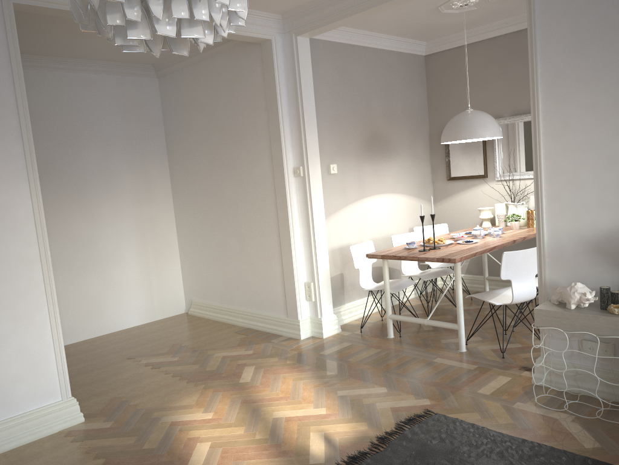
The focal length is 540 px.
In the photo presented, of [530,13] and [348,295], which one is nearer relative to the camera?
[530,13]

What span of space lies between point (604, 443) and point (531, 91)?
77.8 inches

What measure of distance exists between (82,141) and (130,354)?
86.8 inches

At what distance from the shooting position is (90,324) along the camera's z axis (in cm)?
550

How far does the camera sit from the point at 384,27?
5.16m

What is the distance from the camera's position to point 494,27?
5388 mm

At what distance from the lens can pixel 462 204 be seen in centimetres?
601

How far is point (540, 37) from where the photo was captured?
10.2ft

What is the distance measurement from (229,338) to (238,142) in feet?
6.07

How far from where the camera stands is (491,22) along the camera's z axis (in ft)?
17.5

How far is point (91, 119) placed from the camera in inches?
215

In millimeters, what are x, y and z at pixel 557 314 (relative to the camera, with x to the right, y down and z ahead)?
(1370, 406, 2967)

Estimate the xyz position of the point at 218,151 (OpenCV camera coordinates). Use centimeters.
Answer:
(-91, -89, 534)

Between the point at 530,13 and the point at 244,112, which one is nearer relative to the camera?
the point at 530,13

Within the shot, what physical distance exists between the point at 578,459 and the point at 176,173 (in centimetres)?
476

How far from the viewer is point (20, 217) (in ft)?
10.6

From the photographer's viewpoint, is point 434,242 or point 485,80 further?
point 485,80

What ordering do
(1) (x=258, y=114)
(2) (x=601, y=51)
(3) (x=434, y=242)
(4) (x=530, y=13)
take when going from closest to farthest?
(2) (x=601, y=51) → (4) (x=530, y=13) → (3) (x=434, y=242) → (1) (x=258, y=114)

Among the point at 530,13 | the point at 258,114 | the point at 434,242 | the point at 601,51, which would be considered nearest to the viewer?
the point at 601,51

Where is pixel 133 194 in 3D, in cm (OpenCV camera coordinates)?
(-190, -51, 579)

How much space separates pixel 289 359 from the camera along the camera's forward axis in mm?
4288

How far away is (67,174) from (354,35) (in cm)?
313

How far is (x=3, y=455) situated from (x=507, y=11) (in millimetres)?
5286
